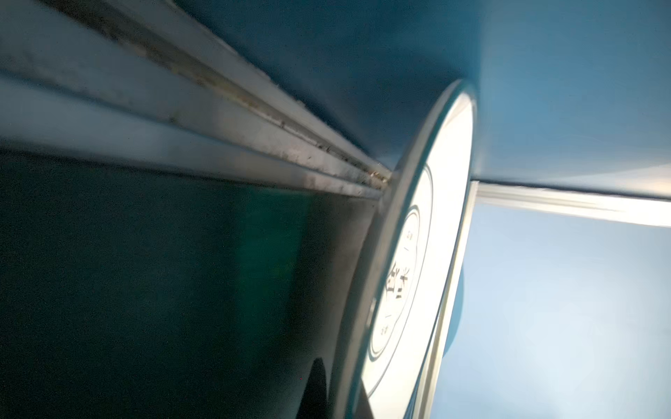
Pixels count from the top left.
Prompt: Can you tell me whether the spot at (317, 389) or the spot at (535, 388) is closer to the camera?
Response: the spot at (317, 389)

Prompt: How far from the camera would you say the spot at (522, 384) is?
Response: 0.425m

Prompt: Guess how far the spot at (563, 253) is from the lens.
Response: 0.386m

